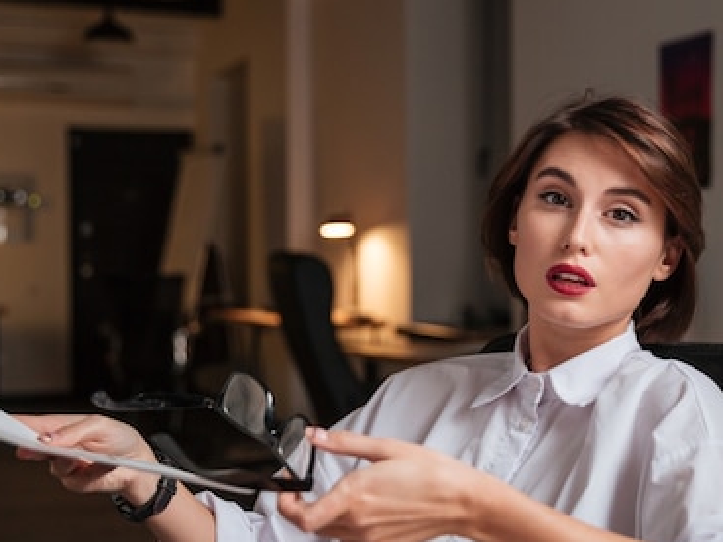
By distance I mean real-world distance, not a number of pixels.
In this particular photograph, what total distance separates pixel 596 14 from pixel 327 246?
105 inches

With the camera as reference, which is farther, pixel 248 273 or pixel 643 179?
pixel 248 273

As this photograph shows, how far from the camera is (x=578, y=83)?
190 inches

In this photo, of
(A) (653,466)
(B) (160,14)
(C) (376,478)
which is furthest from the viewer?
(B) (160,14)

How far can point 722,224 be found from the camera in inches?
158

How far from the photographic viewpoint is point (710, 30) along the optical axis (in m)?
4.06

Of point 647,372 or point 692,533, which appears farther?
point 647,372

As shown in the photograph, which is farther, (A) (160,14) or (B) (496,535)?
(A) (160,14)

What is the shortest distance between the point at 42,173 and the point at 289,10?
3.78m

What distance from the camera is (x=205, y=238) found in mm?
9635

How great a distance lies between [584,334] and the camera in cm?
148

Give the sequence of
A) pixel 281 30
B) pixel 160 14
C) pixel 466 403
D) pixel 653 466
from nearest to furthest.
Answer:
pixel 653 466 → pixel 466 403 → pixel 281 30 → pixel 160 14

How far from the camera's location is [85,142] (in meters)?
11.2

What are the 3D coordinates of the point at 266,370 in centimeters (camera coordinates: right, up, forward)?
(-59, -62, 814)

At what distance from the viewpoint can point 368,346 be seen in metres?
5.18

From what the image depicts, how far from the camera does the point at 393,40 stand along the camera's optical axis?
21.9 ft

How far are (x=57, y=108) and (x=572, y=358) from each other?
10.2 m

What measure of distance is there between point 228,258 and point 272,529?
854 cm

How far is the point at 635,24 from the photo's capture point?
4.45 metres

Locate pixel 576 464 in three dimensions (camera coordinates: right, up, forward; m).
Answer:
(0.23, -0.21, 1.39)

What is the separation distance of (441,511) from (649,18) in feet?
11.8

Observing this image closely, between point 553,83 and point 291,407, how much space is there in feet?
10.8

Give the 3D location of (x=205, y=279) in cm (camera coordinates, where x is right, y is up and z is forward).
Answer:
(-113, -6, 950)
